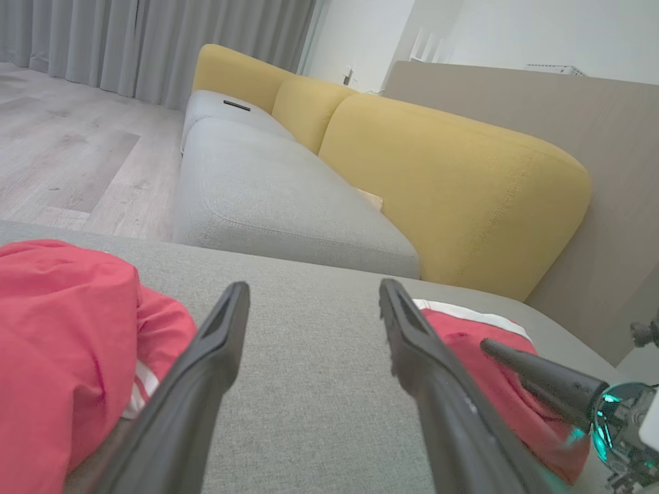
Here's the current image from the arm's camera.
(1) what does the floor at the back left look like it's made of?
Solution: it looks like pale wood or wood-effect planks.
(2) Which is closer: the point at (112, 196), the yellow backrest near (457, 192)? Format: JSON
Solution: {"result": "yellow backrest near (457, 192)"}
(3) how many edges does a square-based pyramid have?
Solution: a square-based pyramid has eight edges.
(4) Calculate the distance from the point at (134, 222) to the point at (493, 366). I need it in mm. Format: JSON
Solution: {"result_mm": 1172}
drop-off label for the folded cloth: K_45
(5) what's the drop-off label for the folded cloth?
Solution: K_45
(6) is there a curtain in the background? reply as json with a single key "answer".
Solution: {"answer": "yes"}
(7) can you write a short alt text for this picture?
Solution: a robot gripper reaches over a grey surface with red cloth on both sides, in front of a grey and yellow sofa.
